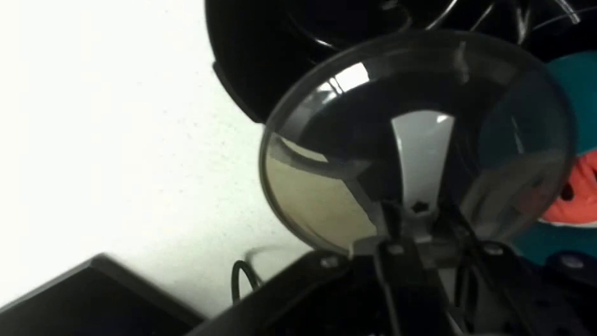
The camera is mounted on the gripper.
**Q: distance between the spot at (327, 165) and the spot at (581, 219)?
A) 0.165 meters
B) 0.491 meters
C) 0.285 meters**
A

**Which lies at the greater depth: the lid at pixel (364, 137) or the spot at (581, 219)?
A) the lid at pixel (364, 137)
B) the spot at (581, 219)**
B

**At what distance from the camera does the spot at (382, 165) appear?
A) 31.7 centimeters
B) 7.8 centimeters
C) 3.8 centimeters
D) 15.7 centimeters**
D

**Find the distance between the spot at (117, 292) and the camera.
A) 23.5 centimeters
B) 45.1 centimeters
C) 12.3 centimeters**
B

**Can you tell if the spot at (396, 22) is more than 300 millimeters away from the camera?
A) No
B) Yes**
A

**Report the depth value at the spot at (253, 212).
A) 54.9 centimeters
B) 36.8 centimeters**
B

